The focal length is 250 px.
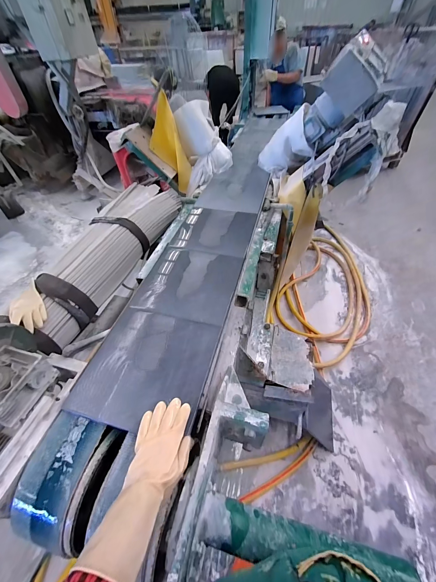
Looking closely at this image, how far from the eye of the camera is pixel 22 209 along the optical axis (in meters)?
2.19

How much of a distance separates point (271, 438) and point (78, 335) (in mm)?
957

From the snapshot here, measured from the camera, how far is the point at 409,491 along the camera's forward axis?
1.02m

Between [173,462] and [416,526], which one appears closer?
[173,462]

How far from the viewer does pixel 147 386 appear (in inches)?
23.43

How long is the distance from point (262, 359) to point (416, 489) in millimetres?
837

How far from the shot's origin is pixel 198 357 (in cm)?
64.1

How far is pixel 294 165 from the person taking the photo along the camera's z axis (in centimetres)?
127.2

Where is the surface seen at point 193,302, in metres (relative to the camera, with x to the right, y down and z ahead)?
(-0.074, 0.033, 0.759)

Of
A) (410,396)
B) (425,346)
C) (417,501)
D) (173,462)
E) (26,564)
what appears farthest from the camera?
(425,346)

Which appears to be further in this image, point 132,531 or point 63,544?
point 63,544

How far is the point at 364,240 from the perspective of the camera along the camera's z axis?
2098 millimetres

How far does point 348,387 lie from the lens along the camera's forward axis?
1316 millimetres

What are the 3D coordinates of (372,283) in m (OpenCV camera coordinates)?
(1.111, -0.056, 1.795)

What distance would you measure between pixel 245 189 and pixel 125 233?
1.981 ft

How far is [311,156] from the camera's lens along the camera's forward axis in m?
1.18

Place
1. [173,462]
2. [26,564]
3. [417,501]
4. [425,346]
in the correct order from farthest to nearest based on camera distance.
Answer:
[425,346] > [417,501] > [26,564] > [173,462]

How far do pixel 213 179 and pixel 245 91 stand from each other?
105.1cm

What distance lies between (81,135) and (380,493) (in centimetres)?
297.0

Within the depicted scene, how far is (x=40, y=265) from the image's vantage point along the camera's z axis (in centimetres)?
183.4

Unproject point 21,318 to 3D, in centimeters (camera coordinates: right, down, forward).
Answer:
(-63.7, 9.0, 81.3)

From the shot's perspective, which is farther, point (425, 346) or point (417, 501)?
point (425, 346)

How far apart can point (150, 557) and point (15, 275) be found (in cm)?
193.9
